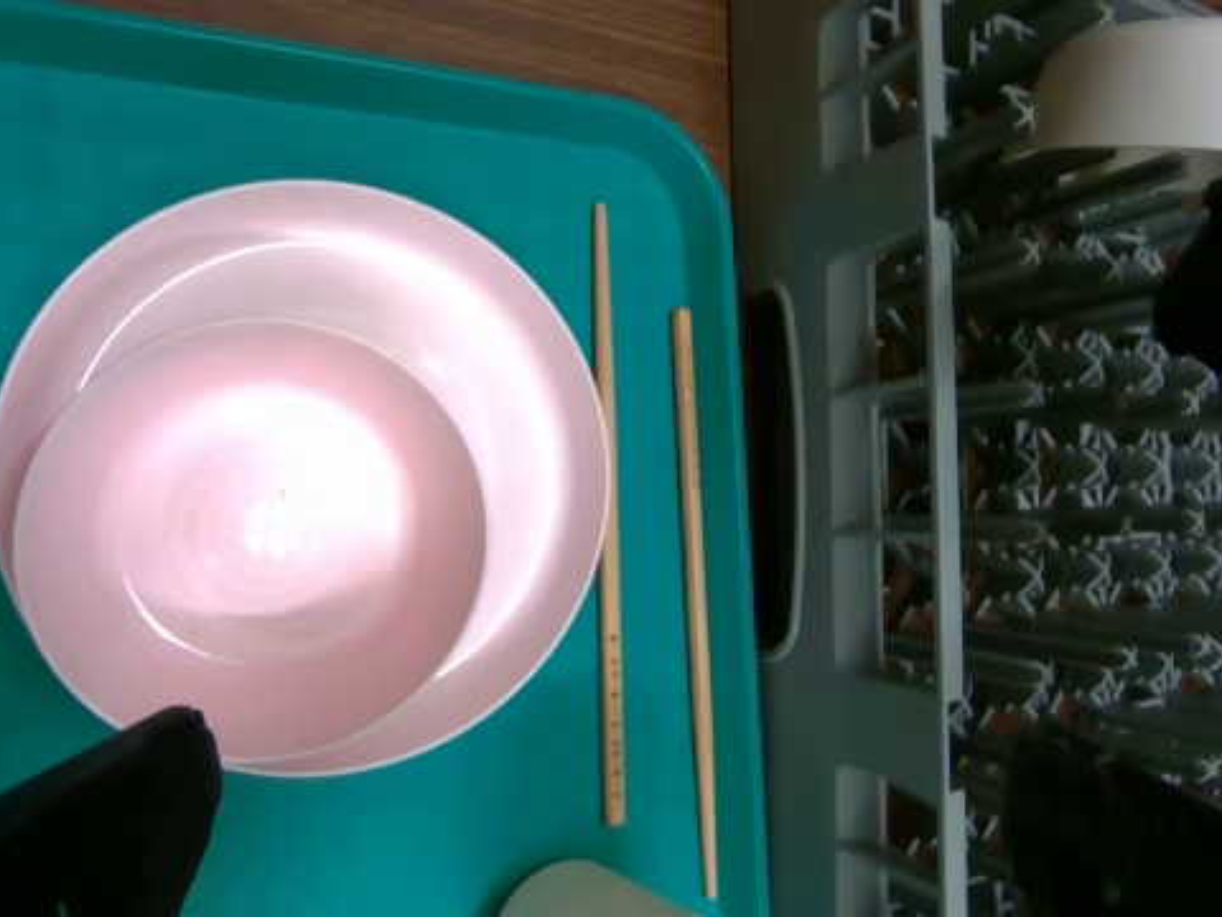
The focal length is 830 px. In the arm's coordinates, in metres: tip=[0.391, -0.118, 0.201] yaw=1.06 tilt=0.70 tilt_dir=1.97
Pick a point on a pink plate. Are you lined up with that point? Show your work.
Pink plate: pixel (250, 548)
Spot straight below the gripper: (330, 602)
Offset right in the picture ≈ -0.025 m
Offset up in the picture ≈ 0.017 m
Picture right, in the arm's axes = (cos(yaw), sin(yaw)) = (cos(1.06), sin(1.06)) = (0.489, 0.872)
Picture up, in the arm's axes = (-sin(yaw), cos(yaw)) = (-0.872, 0.489)
Move = offset right × picture right + offset up × picture up = -0.025 × (0.489, 0.872) + 0.017 × (-0.872, 0.489) = (-0.027, -0.013) m
Goal = tip + move = (0.391, -0.118) + (-0.027, -0.013) = (0.364, -0.131) m
Distance to move = √((-0.027)² + (-0.013)²) = 0.030 m
Lined up (within 0.02 m)? 0.030 ≥ 0.02, so no
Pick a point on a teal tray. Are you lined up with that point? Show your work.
Teal tray: pixel (14, 123)
Spot straight below the gripper: (330, 602)
Offset right in the picture ≈ -0.096 m
Offset up in the picture ≈ 0.142 m
Picture right, in the arm's axes = (cos(yaw), sin(yaw)) = (cos(1.06), sin(1.06)) = (0.489, 0.872)
Picture up, in the arm's axes = (-sin(yaw), cos(yaw)) = (-0.872, 0.489)
Move = offset right × picture right + offset up × picture up = -0.096 × (0.489, 0.872) + 0.142 × (-0.872, 0.489) = (-0.171, -0.014) m
Goal = tip + move = (0.391, -0.118) + (-0.171, -0.014) = (0.220, -0.132) m
Distance to move = √((-0.171)² + (-0.014)²) = 0.172 m
Lined up (within 0.02 m)? 0.172 ≥ 0.02, so no
